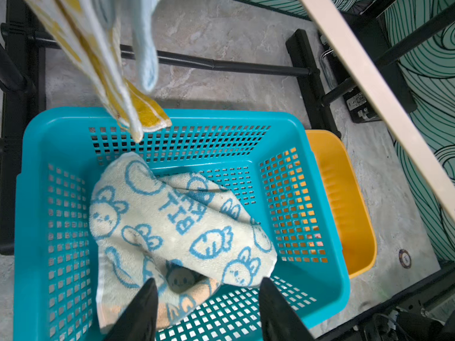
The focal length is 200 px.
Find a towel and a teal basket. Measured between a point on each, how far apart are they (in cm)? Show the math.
Towel: at (175, 231), depth ≈ 24.9 cm
Teal basket: at (248, 149), depth ≈ 36.0 cm
Difference in the image plane ≈ 15.5 cm
Depth difference = 36.0 − 24.9 = 11.1 cm
Straight-line distance = √(difference in the image plane² + depth difference²) = √(15.5² + 11.1²) = 19.1 cm
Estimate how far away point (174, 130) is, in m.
0.259
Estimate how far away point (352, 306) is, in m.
0.391
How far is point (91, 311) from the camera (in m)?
0.242
